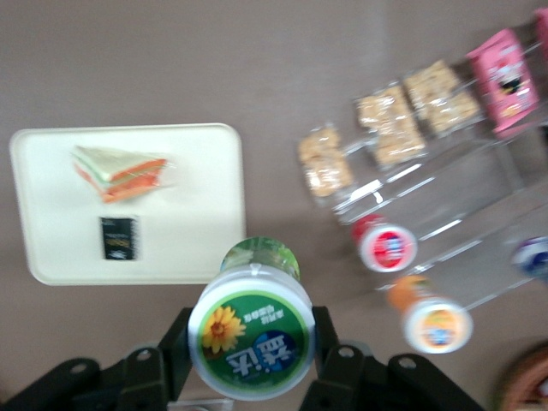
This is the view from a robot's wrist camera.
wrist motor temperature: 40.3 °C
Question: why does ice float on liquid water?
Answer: Water expands as it freezes, so ice is less dense than the liquid.

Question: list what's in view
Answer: A white tray with a wrapped sandwich and a small black packet, several round-lidded canisters, clear-wrapped snack bars, pink packets, a clear plastic rack, part of a round brown object and the black gripper.

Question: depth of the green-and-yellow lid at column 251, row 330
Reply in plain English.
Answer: Roughly 133 mm.

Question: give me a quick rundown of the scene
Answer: A black gripper is at the bottom of the frame, with a green-lidded canister between its fingers. To the left is a white tray with a wrapped sandwich and a small black packet. On the right, a clear plastic rack has wrapped snacks, pink packets and more canisters on or around it.

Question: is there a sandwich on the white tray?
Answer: Yes, a wrapped sandwich is sitting on the white tray.

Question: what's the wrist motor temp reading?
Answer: 40.3 °C

